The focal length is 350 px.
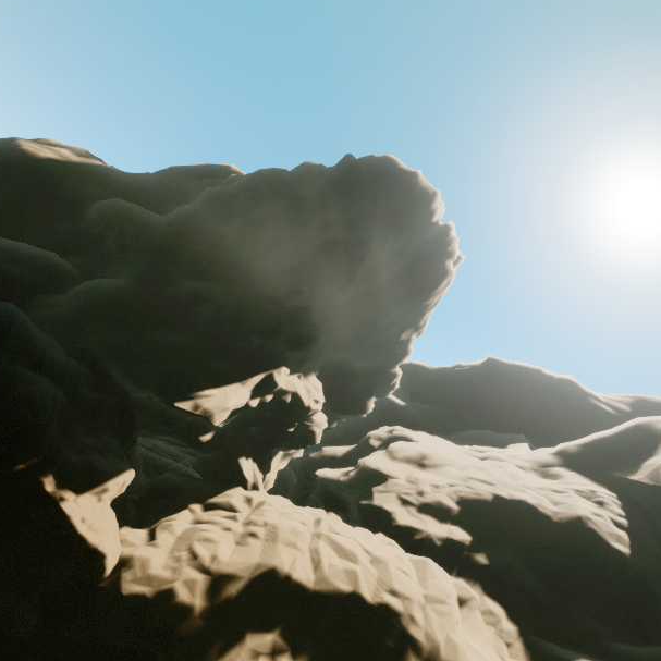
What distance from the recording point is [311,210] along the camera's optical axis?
2202 centimetres

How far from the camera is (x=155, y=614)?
9805 millimetres

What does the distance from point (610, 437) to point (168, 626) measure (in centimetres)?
2985

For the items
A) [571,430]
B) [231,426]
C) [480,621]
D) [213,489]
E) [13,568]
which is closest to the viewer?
[13,568]

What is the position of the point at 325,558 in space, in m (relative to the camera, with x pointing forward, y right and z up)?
(12.50, -0.19, -8.16)

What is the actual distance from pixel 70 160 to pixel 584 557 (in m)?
43.1

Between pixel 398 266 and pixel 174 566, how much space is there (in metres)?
23.2

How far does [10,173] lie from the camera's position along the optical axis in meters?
26.6

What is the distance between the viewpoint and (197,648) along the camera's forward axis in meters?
9.53

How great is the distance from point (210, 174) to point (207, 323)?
30898mm

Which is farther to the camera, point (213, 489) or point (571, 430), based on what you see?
point (571, 430)

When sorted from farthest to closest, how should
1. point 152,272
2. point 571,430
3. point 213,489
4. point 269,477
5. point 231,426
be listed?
point 571,430, point 269,477, point 152,272, point 231,426, point 213,489

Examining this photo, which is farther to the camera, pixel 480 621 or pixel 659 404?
pixel 659 404

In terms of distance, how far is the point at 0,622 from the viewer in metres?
9.12

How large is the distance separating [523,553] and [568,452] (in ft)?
40.9

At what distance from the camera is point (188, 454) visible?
56.3 ft

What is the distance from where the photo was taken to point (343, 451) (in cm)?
3326

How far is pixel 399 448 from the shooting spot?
944 inches

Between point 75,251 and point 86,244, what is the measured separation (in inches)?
34.8

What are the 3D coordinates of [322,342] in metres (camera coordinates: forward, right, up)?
(22.68, -0.49, -0.77)

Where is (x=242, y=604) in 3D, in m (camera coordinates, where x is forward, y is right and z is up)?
(10.55, -2.66, -8.30)

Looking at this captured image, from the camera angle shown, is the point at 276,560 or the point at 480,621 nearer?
the point at 276,560

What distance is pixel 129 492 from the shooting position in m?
13.4
